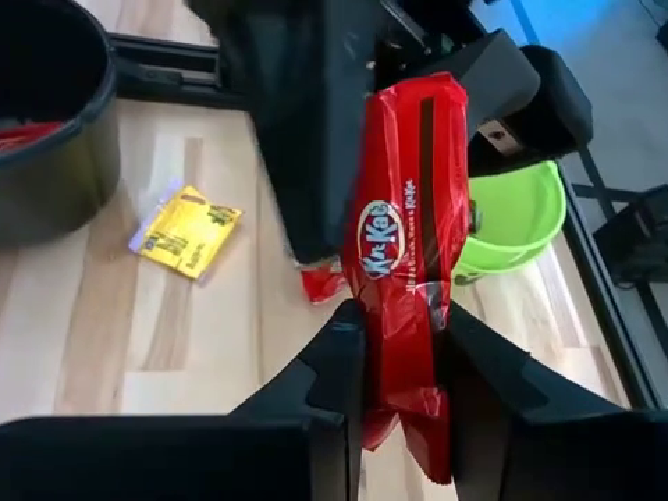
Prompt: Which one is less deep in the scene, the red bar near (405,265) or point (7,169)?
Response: red bar near (405,265)

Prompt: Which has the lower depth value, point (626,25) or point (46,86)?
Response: point (46,86)

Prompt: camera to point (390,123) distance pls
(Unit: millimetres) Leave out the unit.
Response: 98

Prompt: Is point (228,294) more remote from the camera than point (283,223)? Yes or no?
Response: Yes

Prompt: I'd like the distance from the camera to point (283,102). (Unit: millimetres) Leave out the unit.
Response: 100

